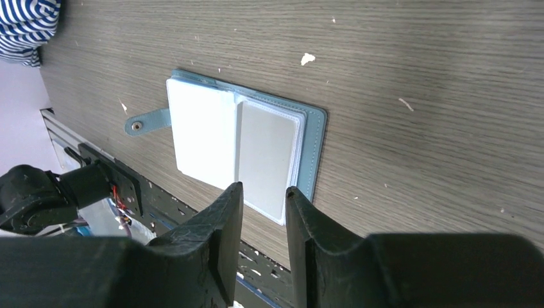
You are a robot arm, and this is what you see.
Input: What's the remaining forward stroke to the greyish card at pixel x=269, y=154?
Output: approximately 5.4 cm
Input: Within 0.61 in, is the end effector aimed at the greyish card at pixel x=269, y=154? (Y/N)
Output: N
